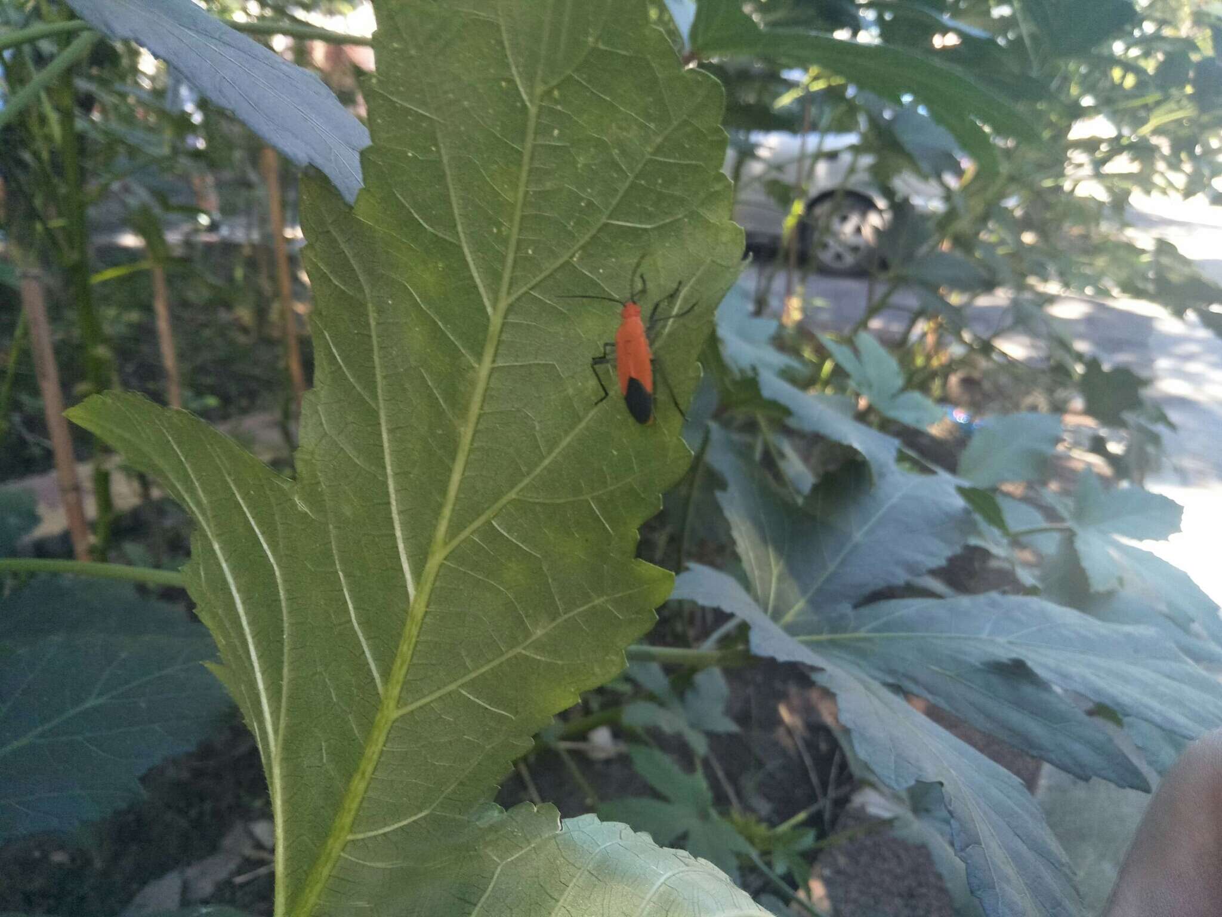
Tell me the distance from the camera to the wooden stick at (55, 409). Report lengths in cm. Return JSON.
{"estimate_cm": 105.2}

camera-to-surface at (1012, 711) minus camera-to-surface at (576, 248) in cm? Return JSON.
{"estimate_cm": 34.0}

Please verify whether the lens is less than 50 centimetres from the plant stem at (86, 286). Return JSON.
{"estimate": false}

What's the depth to the surface at (549, 478) in cm? Return JSON.
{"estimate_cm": 49.7}

Length of the straight line joining the plant stem at (86, 286) and the wooden stick at (55, 409) in cm? Return JSON.
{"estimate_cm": 15.2}

I'm wondering how far the surface at (1012, 711) is from the surface at (417, 665). Report lengths in cm. Return JSON.
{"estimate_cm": 58.3}

Find the depth of the surface at (417, 665). Report lengths in cm. Return JSON.
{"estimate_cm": 51.2}

